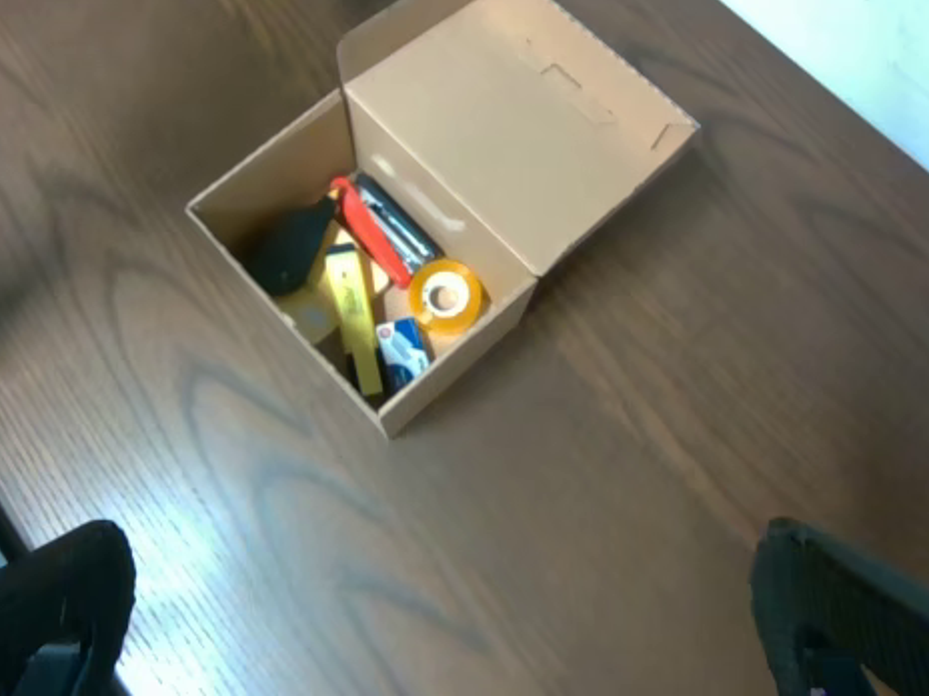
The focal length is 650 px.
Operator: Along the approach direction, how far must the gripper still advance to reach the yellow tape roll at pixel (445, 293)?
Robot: ~0.398 meters
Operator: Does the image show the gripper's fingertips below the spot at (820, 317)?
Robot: yes
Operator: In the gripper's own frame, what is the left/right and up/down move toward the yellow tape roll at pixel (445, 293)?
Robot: 0.007 meters to the right / 0.109 meters down
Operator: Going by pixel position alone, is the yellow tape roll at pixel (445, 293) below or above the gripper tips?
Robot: above
